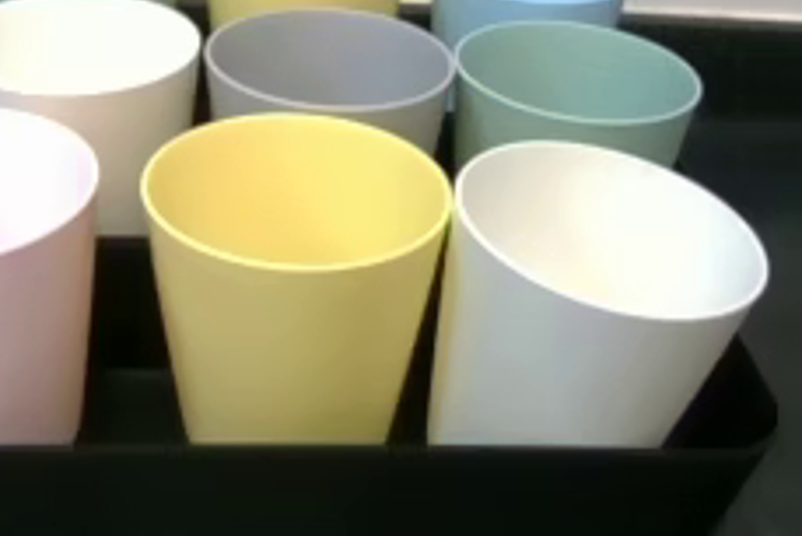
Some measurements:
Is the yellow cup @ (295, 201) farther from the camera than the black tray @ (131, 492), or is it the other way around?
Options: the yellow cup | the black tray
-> the yellow cup
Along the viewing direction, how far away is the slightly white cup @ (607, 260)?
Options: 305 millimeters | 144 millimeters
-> 305 millimeters
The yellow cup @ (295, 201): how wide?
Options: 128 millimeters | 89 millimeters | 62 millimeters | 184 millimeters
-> 62 millimeters
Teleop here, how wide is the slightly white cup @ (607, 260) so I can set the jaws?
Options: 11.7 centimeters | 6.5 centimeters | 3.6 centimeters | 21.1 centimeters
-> 6.5 centimeters
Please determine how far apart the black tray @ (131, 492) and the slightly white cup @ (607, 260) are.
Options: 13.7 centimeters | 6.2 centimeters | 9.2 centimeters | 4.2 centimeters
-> 13.7 centimeters
